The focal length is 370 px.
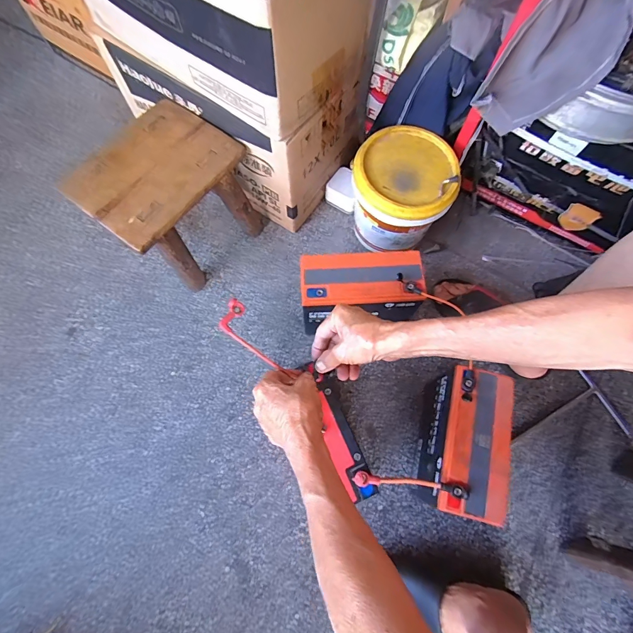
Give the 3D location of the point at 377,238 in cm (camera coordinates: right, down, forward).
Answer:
(11.5, -14.8, 68.2)

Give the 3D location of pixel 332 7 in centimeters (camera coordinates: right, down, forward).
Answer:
(2.0, -37.6, 43.8)

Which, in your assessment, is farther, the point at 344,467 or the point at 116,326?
the point at 116,326

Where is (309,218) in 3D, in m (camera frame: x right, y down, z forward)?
(-0.015, -0.205, 0.761)

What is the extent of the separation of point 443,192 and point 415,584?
22.63 inches

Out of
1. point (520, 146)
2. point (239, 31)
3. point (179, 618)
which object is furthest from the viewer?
point (520, 146)

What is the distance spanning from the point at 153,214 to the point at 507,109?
0.543m

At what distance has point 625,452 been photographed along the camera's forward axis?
622 mm

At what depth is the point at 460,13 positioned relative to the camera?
487 millimetres

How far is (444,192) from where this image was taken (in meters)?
0.581

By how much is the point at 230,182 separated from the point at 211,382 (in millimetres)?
343

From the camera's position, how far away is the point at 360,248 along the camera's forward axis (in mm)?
738

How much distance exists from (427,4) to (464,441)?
24.91 inches

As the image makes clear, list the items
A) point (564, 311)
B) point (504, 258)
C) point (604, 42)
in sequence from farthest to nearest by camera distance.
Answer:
1. point (504, 258)
2. point (604, 42)
3. point (564, 311)

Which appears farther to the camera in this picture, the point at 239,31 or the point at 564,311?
the point at 239,31

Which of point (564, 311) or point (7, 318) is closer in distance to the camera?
point (564, 311)

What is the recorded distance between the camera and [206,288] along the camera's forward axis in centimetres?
70.4

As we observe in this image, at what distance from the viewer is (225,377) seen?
2.137ft

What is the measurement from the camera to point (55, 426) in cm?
62.5

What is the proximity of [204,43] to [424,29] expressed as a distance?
1.054ft

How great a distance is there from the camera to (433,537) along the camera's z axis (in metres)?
0.574

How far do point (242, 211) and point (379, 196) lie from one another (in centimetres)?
25.0

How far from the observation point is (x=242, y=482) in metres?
0.594
